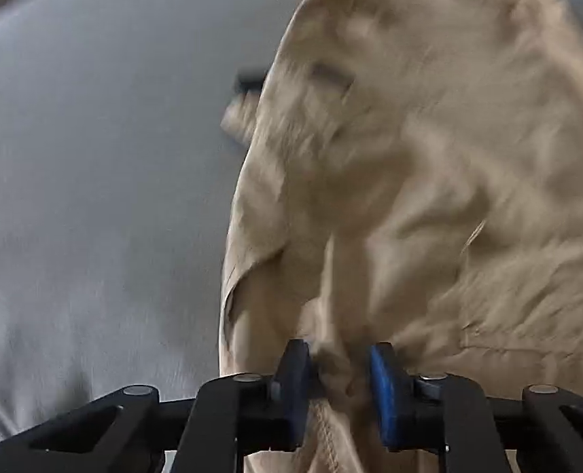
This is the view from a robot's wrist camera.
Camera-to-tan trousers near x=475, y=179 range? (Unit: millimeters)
238 mm.
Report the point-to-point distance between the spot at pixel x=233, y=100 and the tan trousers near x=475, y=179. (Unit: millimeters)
173 mm.
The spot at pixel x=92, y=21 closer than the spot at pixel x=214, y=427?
No.
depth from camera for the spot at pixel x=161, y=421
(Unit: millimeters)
91 mm.
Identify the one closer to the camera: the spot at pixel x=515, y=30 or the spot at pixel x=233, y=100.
The spot at pixel x=233, y=100.
